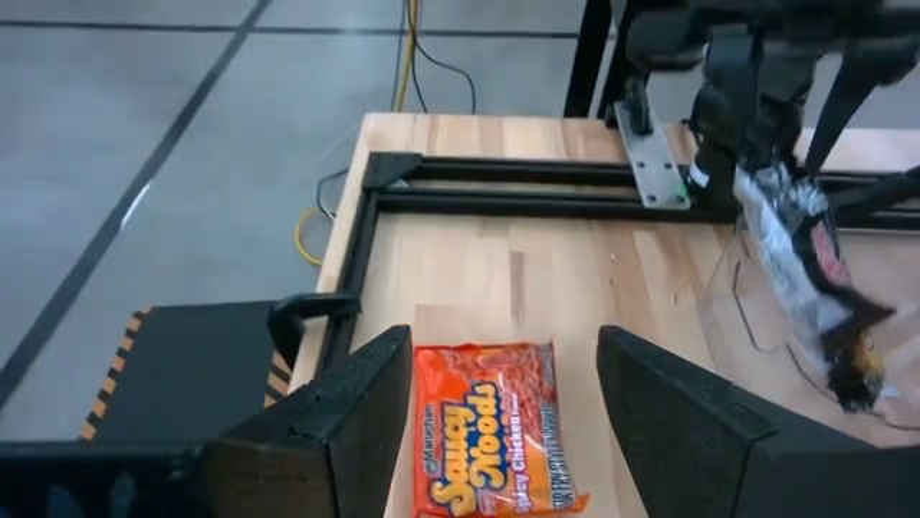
How far ahead along the tool axis is the red packet from the TCP (cm)? Round it. Digits only.
Answer: 17
